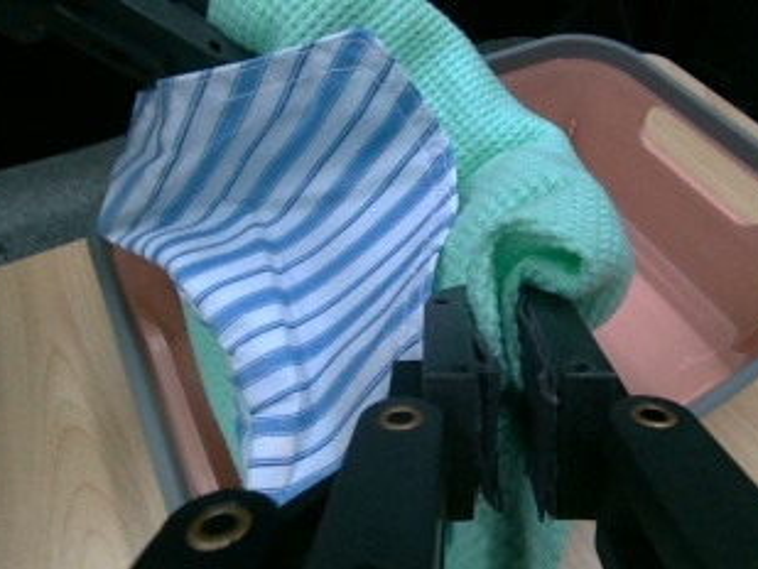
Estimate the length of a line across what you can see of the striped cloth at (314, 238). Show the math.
Actual size ≈ 7.4 cm
Edges: (193, 308), (453, 160)
Size in the image = √((453 - 193)² + (308 - 160)²) = 299 px
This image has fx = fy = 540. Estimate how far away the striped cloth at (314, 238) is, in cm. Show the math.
Depth = focal length · actual size / size in the image = 540 · 7.4 / 299 = 13.4 cm
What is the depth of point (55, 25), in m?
0.115
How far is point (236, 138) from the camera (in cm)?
13.9
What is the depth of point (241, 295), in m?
0.127
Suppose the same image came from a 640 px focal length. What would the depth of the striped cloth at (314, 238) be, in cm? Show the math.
Depth = focal length · actual size / size in the image = 640 · 7.4 / 299 = 15.8 cm
